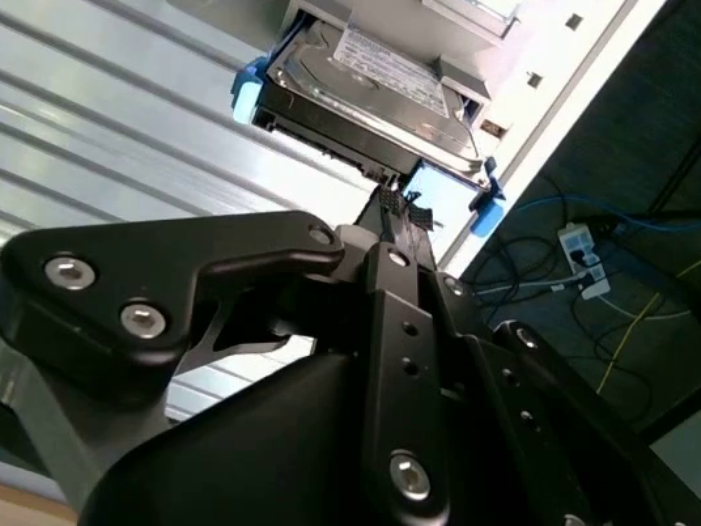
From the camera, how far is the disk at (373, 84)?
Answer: 23.0 cm
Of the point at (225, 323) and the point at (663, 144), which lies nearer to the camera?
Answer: the point at (225, 323)
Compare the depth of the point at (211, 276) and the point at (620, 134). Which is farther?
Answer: the point at (620, 134)
